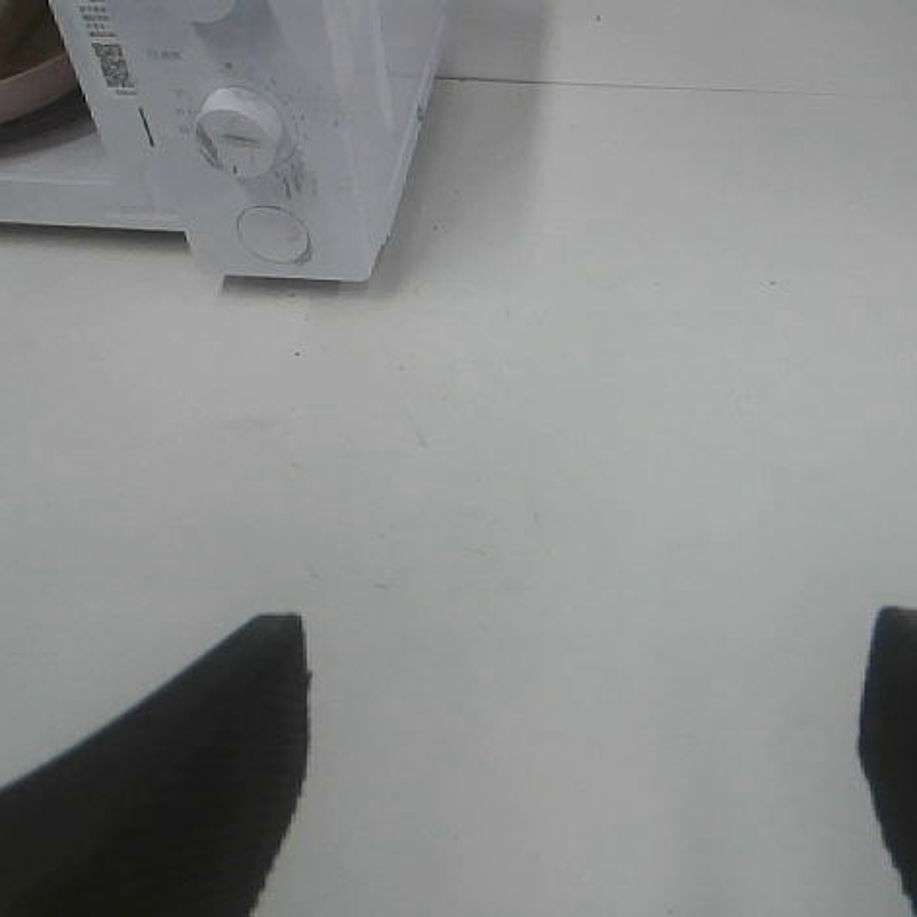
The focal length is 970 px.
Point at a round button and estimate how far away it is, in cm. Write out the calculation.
Position in the image: (272, 234)
Edge pixels: (239, 235), (307, 235)
Apparent size = 307 - 239 = 68 px
True size ≈ 3.5 cm
Distance = focal length × true size / apparent size = 970 × 3.5 / 68 = 49.9 cm
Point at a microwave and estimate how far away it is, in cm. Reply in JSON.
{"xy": [239, 125], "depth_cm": 43.4}
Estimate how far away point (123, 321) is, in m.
0.520
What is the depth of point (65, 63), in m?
0.536
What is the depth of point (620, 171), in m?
0.624
